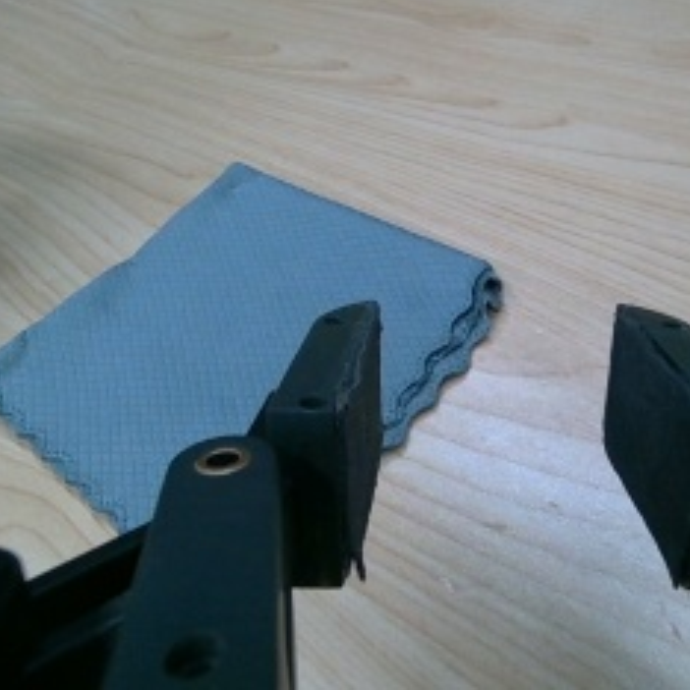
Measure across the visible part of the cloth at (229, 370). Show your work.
True size ≈ 12.0 cm
Endpoints: (78, 487), (408, 234)
Size in the image = √((408 − 78)² + (487 − 234)²) = 416 px
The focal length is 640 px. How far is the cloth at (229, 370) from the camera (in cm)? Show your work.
Distance from the camera = focal length × true size / size in the image = 640 × 12.0 / 416 = 18.5 cm
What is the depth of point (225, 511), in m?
0.064
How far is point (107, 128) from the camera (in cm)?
30.3
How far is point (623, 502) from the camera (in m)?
0.147
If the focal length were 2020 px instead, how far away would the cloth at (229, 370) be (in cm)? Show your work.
Distance from the camera = focal length × true size / size in the image = 2020 × 12.0 / 416 = 58.3 cm
